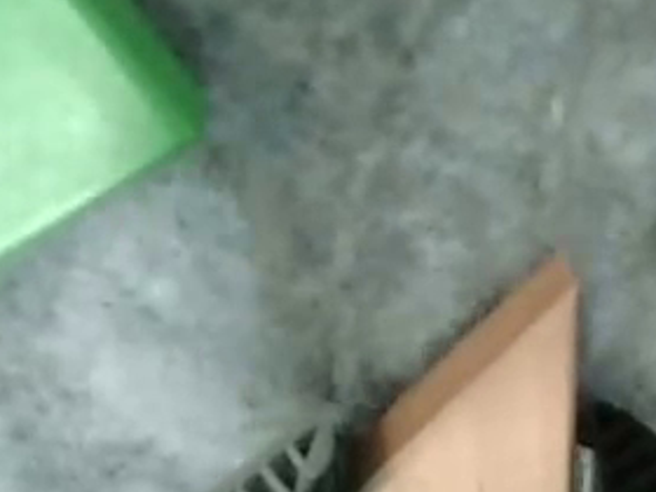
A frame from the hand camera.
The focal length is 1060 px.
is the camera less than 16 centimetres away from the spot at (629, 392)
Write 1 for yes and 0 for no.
1
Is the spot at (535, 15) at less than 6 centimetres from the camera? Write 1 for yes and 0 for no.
0
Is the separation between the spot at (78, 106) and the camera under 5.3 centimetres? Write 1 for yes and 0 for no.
0
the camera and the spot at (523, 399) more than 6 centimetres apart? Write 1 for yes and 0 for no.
1
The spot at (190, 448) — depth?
12.0 centimetres
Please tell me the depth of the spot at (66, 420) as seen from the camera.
11.9 centimetres
